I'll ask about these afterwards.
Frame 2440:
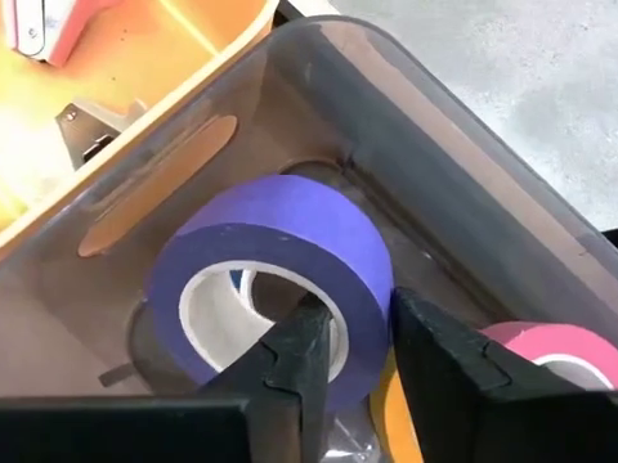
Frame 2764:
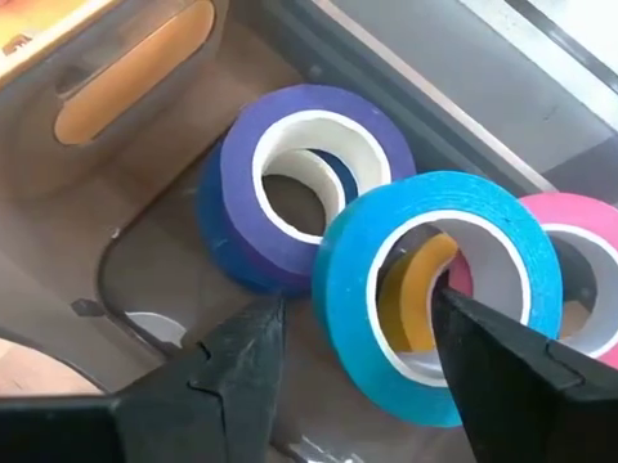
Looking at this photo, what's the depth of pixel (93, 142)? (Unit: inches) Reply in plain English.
Relative to the camera, pixel (93, 142) sits at a depth of 4.8 inches.
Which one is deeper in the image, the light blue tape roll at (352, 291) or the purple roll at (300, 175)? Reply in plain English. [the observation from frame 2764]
Of the purple roll at (300, 175) and the light blue tape roll at (352, 291), the one sitting further away is the purple roll.
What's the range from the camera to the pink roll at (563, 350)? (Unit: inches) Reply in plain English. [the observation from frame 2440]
The range from the camera to the pink roll at (563, 350) is 4.8 inches.
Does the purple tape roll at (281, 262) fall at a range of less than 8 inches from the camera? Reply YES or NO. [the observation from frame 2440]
YES.
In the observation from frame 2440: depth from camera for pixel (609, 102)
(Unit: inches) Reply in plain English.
Pixel (609, 102) appears at a camera distance of 42.0 inches.
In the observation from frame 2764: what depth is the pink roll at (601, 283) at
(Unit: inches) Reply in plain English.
The z-distance from the camera to the pink roll at (601, 283) is 5.0 inches.
